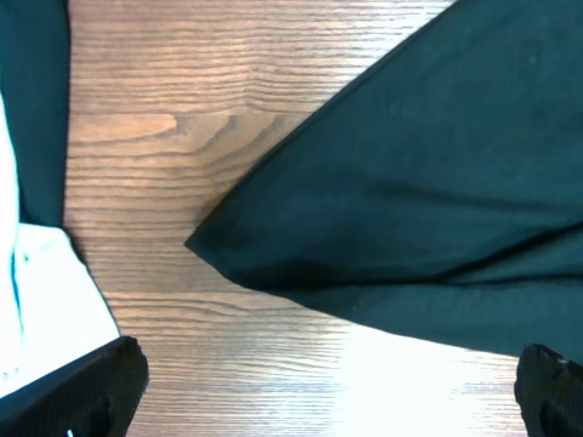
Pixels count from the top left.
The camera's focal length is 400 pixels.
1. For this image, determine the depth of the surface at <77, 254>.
~0.29 m
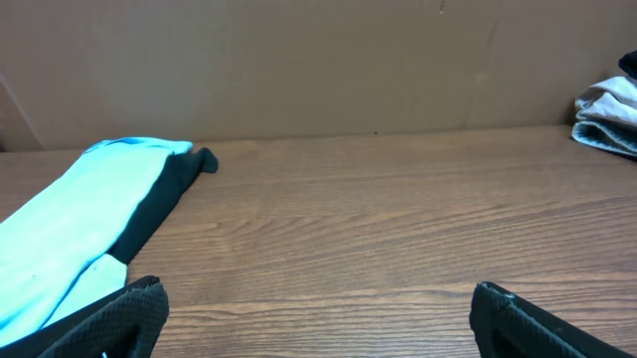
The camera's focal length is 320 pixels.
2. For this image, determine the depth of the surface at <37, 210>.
~0.40 m
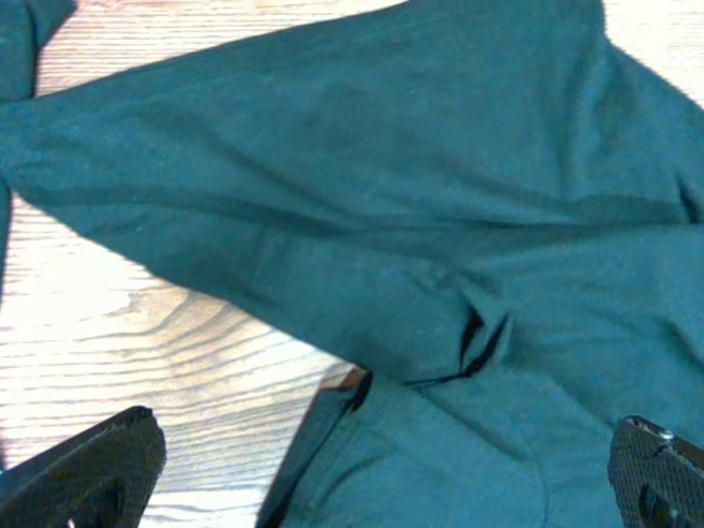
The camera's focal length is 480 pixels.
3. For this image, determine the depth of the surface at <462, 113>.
~0.31 m
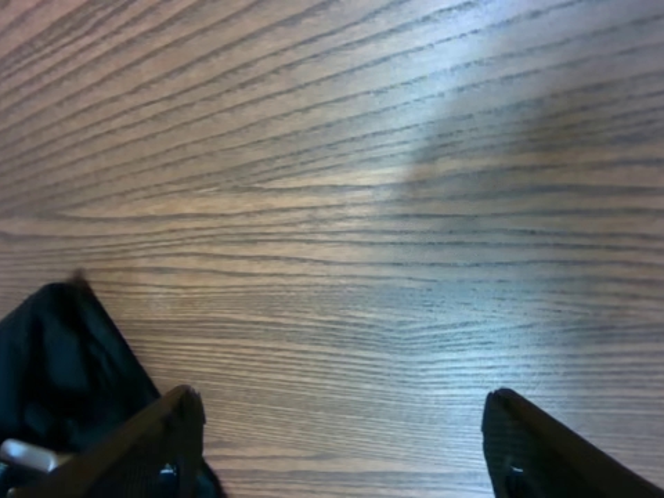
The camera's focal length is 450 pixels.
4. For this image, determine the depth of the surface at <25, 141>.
~0.25 m
